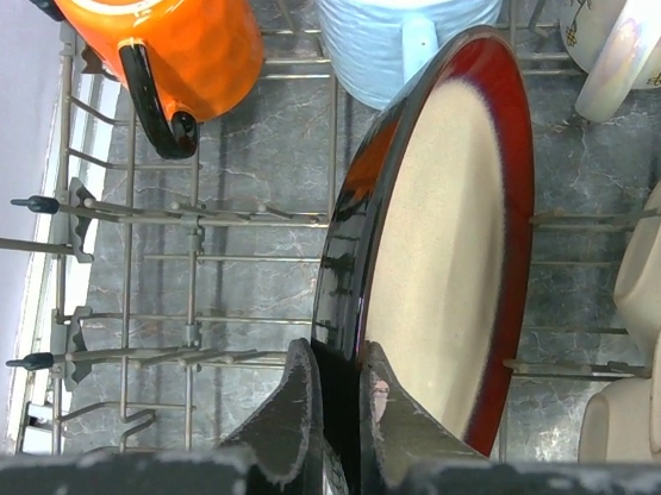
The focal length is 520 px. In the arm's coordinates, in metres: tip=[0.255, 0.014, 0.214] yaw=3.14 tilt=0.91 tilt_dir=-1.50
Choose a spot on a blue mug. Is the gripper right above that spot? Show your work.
Blue mug: at (381, 35)
Going straight down, the gripper lands at: (378, 320)
Offset right in the image ≈ 0.009 m
Offset up in the image ≈ 0.136 m
Image right, in the arm's axes = (cos(yaw), sin(yaw)) = (cos(3.14), sin(3.14)) = (-1.000, 0.002)
Image up, in the arm's axes = (-sin(yaw), cos(yaw)) = (-0.002, -1.000)
Move = offset right * image right + offset up * image up = 0.009 * (-1.000, 0.002) + 0.136 * (-0.002, -1.000) = (-0.009, -0.136) m
Goal = tip + move = (0.255, 0.014) + (-0.009, -0.136) = (0.246, -0.122) m
Distance to move = sqrt((-0.009)^2 + (-0.136)^2) = 0.136 m
Lined up (within 0.02 m)? 0.136 >= 0.02, so no
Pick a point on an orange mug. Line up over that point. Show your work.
Orange mug: at (182, 48)
Going straight down, the gripper lands at: (378, 320)
Offset right in the image ≈ -0.089 m
Offset up in the image ≈ 0.139 m
Image right, in the arm's axes = (cos(yaw), sin(yaw)) = (cos(3.14), sin(3.14)) = (-1.000, 0.002)
Image up, in the arm's axes = (-sin(yaw), cos(yaw)) = (-0.002, -1.000)
Move = offset right * image right + offset up * image up = -0.089 * (-1.000, 0.002) + 0.139 * (-0.002, -1.000) = (0.089, -0.139) m
Goal = tip + move = (0.255, 0.014) + (0.089, -0.139) = (0.344, -0.125) m
Distance to move = sqrt(0.089^2 + (-0.139)^2) = 0.165 m
Lined up already (within 0.02 m)? 0.165 >= 0.02, so no
